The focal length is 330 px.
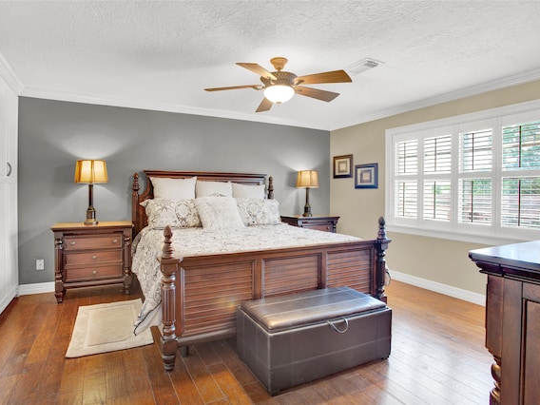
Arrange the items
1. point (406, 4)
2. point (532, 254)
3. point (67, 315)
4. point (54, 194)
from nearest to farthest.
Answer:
point (532, 254)
point (406, 4)
point (67, 315)
point (54, 194)

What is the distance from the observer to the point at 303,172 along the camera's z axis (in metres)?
5.29

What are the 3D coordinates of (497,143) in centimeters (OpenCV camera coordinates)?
(242, -63, 358)

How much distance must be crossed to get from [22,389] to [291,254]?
198 cm

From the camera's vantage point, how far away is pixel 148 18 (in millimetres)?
2239

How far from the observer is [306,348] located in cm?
207

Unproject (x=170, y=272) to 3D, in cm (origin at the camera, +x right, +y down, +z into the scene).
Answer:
(-67, 47, 219)

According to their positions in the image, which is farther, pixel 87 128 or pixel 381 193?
pixel 381 193

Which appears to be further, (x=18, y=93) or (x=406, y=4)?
(x=18, y=93)

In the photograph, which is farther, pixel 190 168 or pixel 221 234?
pixel 190 168

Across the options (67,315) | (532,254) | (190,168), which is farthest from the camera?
(190,168)

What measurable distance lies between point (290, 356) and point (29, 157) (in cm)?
372

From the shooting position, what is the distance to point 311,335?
208 cm

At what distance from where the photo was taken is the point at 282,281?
2.65 meters

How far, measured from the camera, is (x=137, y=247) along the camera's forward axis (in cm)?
379

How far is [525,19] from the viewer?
7.53 feet

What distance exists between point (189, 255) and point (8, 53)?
7.99 ft

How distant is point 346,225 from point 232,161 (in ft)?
7.13

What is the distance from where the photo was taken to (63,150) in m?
3.91

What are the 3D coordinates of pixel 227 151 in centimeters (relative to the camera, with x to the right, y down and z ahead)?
(-64, -76, 490)

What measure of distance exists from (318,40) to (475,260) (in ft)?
7.12

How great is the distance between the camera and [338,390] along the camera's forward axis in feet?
6.74

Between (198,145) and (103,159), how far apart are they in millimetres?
1260
